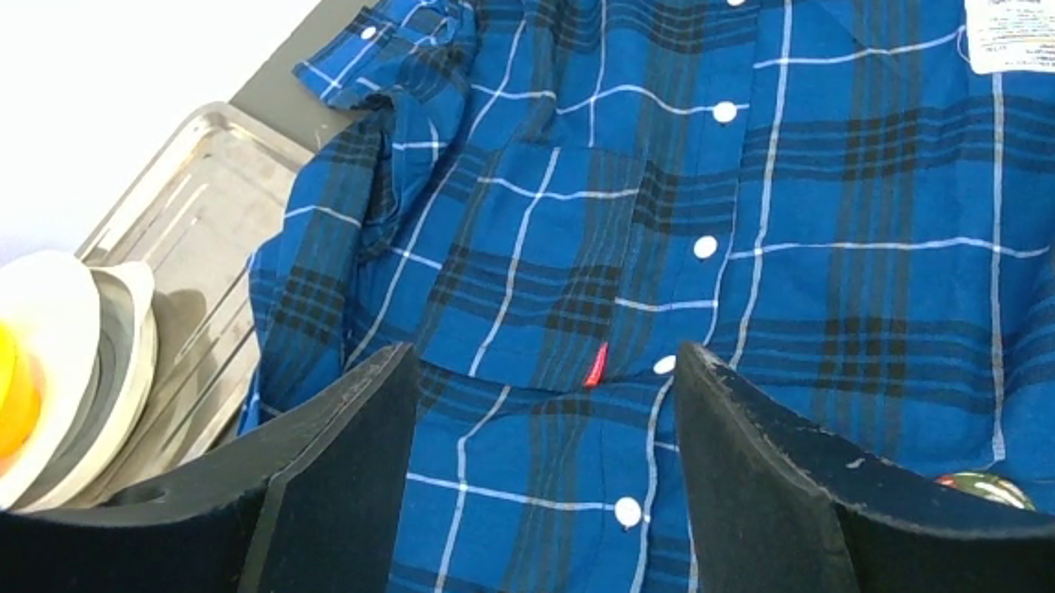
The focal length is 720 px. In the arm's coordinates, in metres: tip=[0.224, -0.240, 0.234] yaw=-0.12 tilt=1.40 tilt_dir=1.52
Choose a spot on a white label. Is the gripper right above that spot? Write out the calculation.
White label: at (1019, 28)
Spot straight below the gripper: (725, 527)
Gap right in the picture ≈ 0.175 m
Gap up in the picture ≈ 0.221 m
Picture right, in the arm's axes = (cos(yaw), sin(yaw)) = (cos(-0.12), sin(-0.12)) = (0.993, -0.120)
Picture up, in the arm's axes = (-sin(yaw), cos(yaw)) = (0.120, 0.993)
Move = gap right · picture right + gap up · picture up = 0.175 · (0.993, -0.120) + 0.221 · (0.120, 0.993) = (0.200, 0.198) m
New position = tip + move = (0.224, -0.240) + (0.200, 0.198) = (0.424, -0.042) m
Distance to move = √(0.200² + 0.198²) = 0.281 m
Lined up (within 0.02 m)? 0.281 ≥ 0.02, so no
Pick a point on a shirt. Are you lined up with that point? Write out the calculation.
Shirt: at (700, 118)
Spot straight below the gripper: (725, 527)
Gap right in the picture ≈ 0.014 m (as if seen from straight overhead; perspective puts the point's pixel left of the landing spot)
Gap up in the picture ≈ 0.224 m
Picture right, in the arm's axes = (cos(yaw), sin(yaw)) = (cos(-0.12), sin(-0.12)) = (0.993, -0.120)
Picture up, in the arm's axes = (-sin(yaw), cos(yaw)) = (0.120, 0.993)
Move = gap right · picture right + gap up · picture up = 0.014 · (0.993, -0.120) + 0.224 · (0.120, 0.993) = (0.041, 0.221) m
New position = tip + move = (0.224, -0.240) + (0.041, 0.221) = (0.265, -0.019) m
Distance to move = √(0.041² + 0.221²) = 0.225 m
Lined up (within 0.02 m)? 0.225 ≥ 0.02, so no
